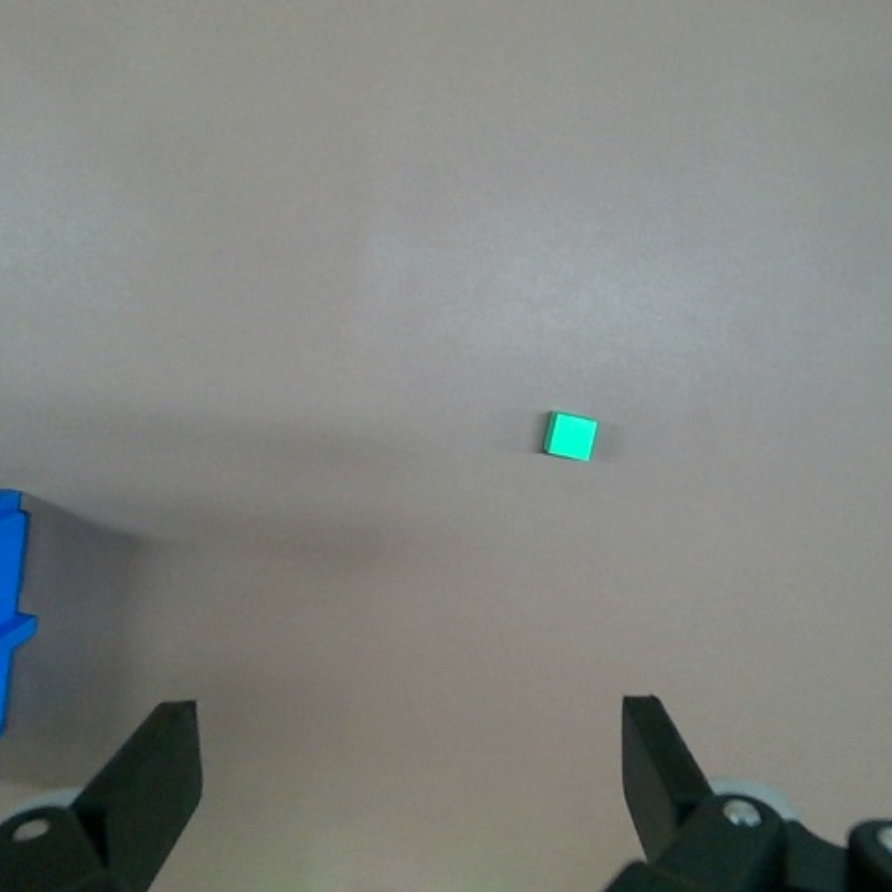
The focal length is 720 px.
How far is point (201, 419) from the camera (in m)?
0.65
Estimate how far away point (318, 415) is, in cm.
64.5
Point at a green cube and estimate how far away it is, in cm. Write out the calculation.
Position in the image: (569, 435)
Opposite edges: (549, 432), (594, 441)
Apparent size = √((594 − 549)² + (441 − 432)²) = 46 px
True size ≈ 3.9 cm
Distance from the camera = focal length × true size ÷ apparent size = 720 × 3.9 ÷ 46 = 61.0 cm
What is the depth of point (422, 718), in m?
0.68
